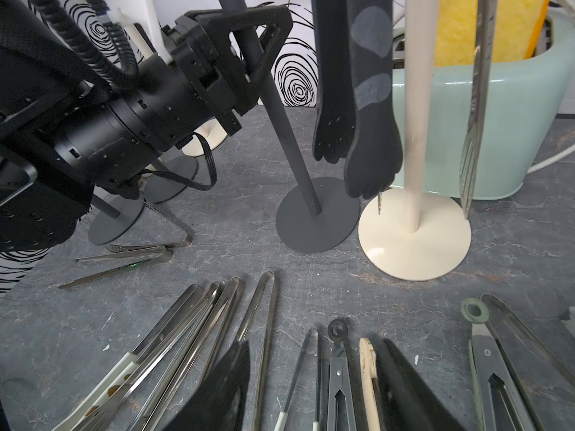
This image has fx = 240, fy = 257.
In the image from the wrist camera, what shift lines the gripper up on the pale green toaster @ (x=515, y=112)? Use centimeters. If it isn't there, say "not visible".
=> 18.5 cm to the right, 6.8 cm up.
